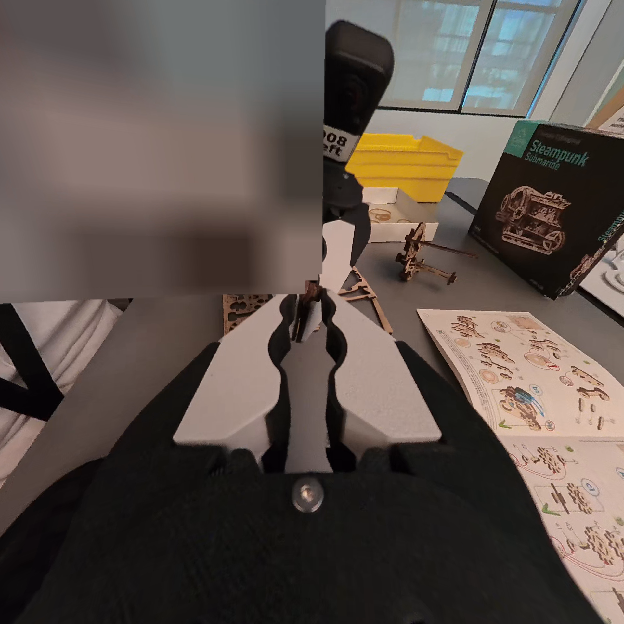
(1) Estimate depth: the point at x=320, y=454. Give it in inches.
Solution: Estimated at 7.5 inches.
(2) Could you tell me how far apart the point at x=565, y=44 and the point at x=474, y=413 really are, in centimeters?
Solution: About 378.1 centimeters apart.
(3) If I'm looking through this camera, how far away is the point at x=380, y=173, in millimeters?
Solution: Depth: 543 millimeters.
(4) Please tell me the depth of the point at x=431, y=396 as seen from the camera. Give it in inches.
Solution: I'd estimate 2.9 inches.
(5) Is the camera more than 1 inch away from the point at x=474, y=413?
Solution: Yes.
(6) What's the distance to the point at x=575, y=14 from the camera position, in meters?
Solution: The depth is 2.135 meters.
